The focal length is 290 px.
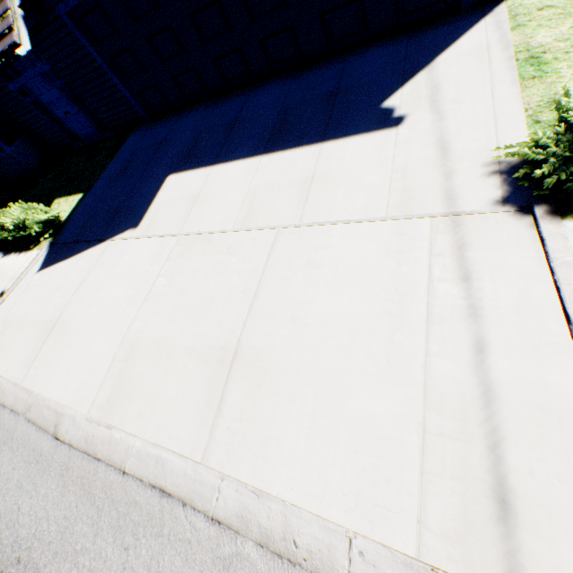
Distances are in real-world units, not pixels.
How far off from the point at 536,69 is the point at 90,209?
31.4 feet

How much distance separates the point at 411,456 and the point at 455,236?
232 cm

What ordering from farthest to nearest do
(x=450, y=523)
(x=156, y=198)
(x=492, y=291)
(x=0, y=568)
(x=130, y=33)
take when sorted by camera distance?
1. (x=130, y=33)
2. (x=156, y=198)
3. (x=0, y=568)
4. (x=492, y=291)
5. (x=450, y=523)

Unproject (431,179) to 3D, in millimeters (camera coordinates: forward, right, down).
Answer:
(3770, 1914, -1408)

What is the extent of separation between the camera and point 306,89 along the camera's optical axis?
6.31 metres

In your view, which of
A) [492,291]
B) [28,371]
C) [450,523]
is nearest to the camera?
[450,523]

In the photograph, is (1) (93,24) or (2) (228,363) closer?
(2) (228,363)

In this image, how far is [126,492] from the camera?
3252 millimetres

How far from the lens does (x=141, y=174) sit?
7531 mm

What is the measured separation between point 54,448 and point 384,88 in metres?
7.80

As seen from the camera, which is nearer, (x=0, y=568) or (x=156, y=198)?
(x=0, y=568)

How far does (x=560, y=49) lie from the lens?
401 cm

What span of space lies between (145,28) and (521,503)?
1063 centimetres

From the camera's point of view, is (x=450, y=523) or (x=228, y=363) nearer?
(x=450, y=523)

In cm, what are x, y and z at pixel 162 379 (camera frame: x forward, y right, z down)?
(381, -165, 123)

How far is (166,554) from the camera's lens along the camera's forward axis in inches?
109

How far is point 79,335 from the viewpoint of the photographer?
500 cm

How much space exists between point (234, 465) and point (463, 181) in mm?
4212

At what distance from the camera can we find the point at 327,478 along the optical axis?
2553 mm

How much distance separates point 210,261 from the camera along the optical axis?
466 centimetres

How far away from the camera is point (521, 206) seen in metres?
3.11

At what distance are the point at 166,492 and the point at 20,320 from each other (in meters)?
5.53

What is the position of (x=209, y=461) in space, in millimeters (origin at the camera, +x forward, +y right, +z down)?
(3047, -814, 1861)
